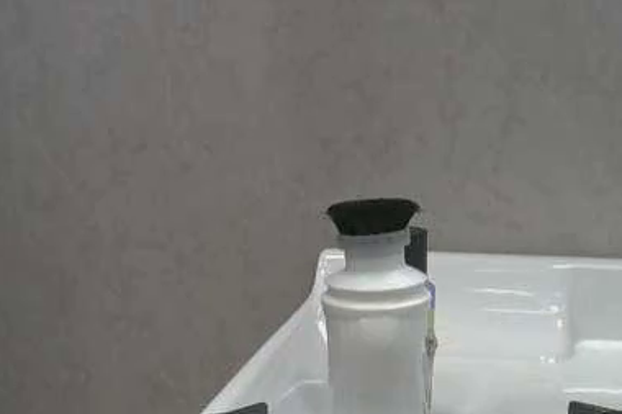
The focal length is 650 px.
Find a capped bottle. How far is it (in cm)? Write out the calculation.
Position in the image: (378, 341)
Edge pixels: (324, 333), (434, 333)
Size in the image = 434 - 324 = 110 px
Actual size ~ 4.0 cm
Depth = focal length * actual size / size in the image = 650 * 4.0 / 110 = 23.6 cm
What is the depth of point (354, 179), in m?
0.570
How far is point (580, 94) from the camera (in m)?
0.536
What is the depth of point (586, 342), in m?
0.535
